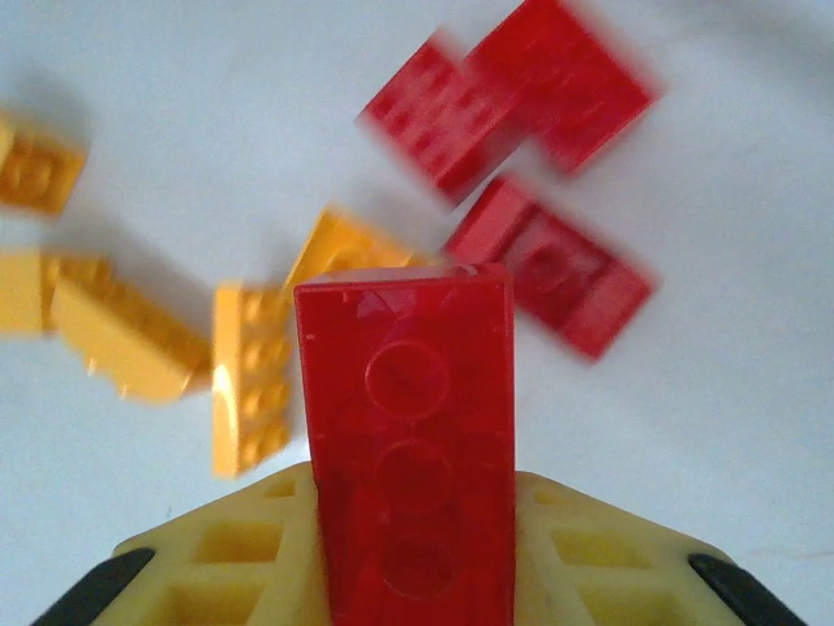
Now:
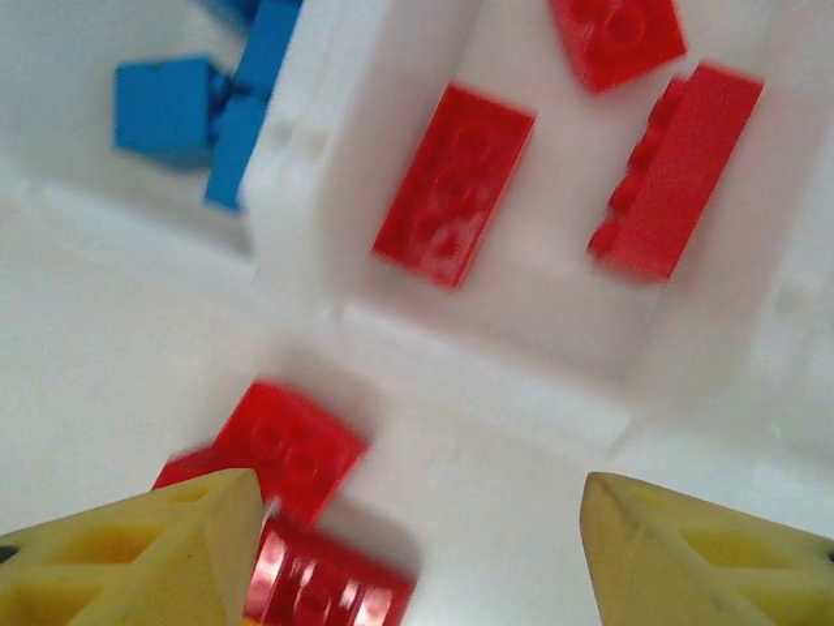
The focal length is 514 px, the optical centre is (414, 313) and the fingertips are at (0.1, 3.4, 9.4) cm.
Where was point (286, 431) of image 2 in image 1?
[565, 53]
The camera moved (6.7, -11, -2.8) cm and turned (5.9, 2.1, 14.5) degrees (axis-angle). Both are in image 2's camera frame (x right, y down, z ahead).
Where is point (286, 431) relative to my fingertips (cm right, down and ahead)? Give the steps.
Match in image 1: (565, 53)
Lens distortion: small
Without the rotation = (565, 53) rotated by (-5.9, -2.1, -14.5) degrees = (479, 93)
Disparity in y = 93 - 431 = -338 px
Pixels from centre = 93 - 313 = -220 px
Depth = (focal length · move down - pixels from centre · move ahead) / disparity = (514 · (-11) - (-220) · (-2.8)) / (-338) = (-5654 - 616) / (-338) = -6270 / (-338) = 18.6 cm
Right of the camera = (x - centre x) · depth / focal length = (286 - 414) · 18.6 / 514 = -4.6 cm
Down from the camera = (y - centre y) · depth / focal length = (431 - 313) · 18.6 / 514 = 4.3 cm
From the fingertips = (right, down, depth) - fingertips = (-4.6, 4.3, 18.6) - (0.1, 3.4, 9.4) = (-4.7, 0.9, 9.2) cm
If I closed now, would that point be between the fingertips? no
